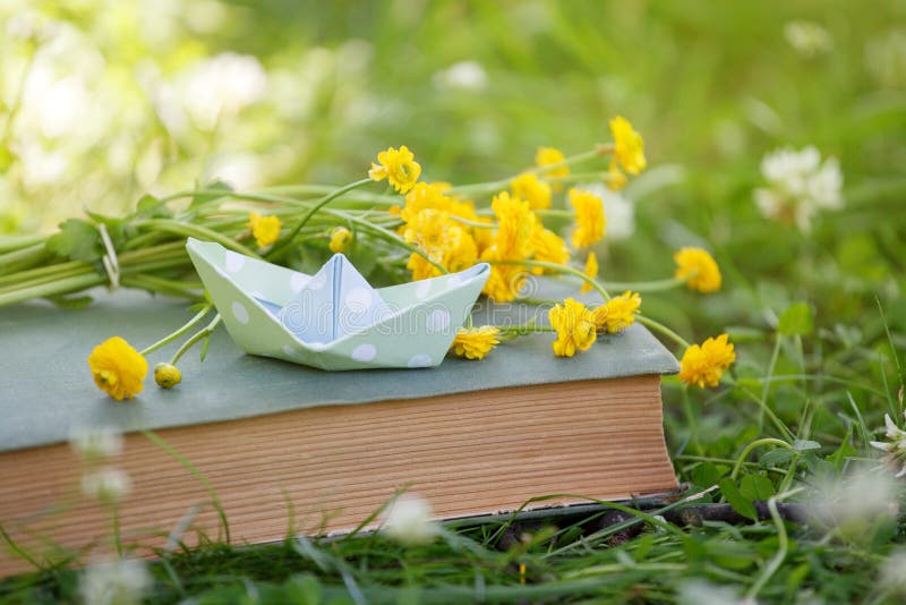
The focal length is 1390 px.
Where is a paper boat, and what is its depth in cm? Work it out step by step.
Pixel: (335, 310)
Opposite edges: (208, 292), (460, 326)
Apparent size = sqrt((460 - 208)^2 + (326 - 292)^2) = 254 px
Real size ≈ 9.0 cm
Distance = focal length * real size / apparent size = 1390 * 9.0 / 254 = 49.3 cm
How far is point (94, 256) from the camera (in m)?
0.550
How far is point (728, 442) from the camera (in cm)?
55.7
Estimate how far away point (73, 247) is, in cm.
54.7
